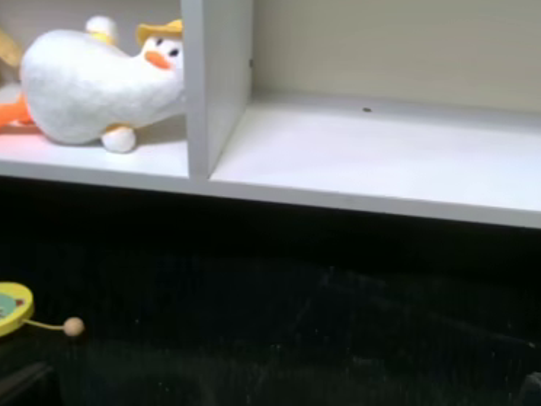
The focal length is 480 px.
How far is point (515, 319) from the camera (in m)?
0.35
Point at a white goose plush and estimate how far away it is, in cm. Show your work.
Pixel: (99, 93)
Edges: (67, 143), (71, 31)
Apparent size = sqrt((71 - 67)^2 + (143 - 31)^2) = 112 px
True size: about 7.6 cm
Distance = focal length * true size / apparent size = 480 * 7.6 / 112 = 32.6 cm
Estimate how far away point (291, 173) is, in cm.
32.6
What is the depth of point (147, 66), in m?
0.33
